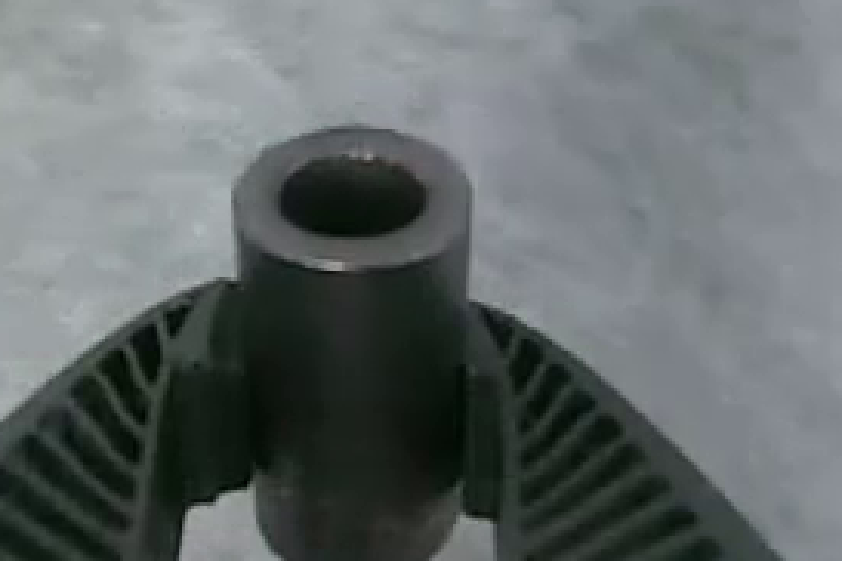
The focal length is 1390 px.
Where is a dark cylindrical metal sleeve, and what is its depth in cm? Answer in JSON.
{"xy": [331, 507], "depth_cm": 11.6}
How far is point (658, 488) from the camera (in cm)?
9.9
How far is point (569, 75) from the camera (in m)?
0.264
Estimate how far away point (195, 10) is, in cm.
26.3
